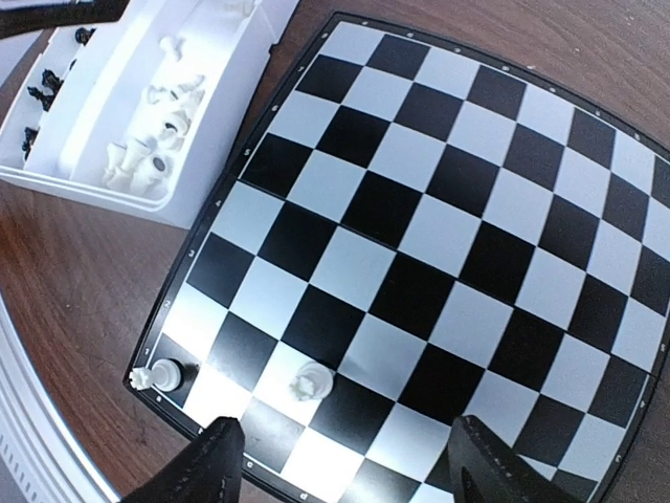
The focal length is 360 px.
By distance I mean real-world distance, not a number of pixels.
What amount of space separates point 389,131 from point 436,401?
0.452 feet

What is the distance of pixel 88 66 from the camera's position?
0.790 ft

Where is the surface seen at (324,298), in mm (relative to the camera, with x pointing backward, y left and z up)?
(-168, 8, -24)

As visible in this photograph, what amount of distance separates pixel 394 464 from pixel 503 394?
0.061m

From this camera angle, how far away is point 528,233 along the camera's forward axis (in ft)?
0.523

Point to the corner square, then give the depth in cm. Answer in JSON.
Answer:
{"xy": [188, 377], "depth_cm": 17.0}

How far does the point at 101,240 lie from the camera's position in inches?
8.57

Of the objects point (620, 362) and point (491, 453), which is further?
point (620, 362)

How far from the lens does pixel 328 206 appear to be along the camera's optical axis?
17.8 centimetres

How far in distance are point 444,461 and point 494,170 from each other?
0.146 m

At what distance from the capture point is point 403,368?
0.510 ft

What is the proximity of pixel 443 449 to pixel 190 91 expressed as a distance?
0.264 m

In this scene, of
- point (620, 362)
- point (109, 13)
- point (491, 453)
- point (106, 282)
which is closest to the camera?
point (491, 453)

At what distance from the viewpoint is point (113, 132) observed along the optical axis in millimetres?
219

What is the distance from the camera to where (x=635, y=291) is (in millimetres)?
143

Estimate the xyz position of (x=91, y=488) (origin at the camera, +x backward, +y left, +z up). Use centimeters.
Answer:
(-17.9, 18.8, -18.1)

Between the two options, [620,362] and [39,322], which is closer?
[620,362]

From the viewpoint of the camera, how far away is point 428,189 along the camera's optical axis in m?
0.172
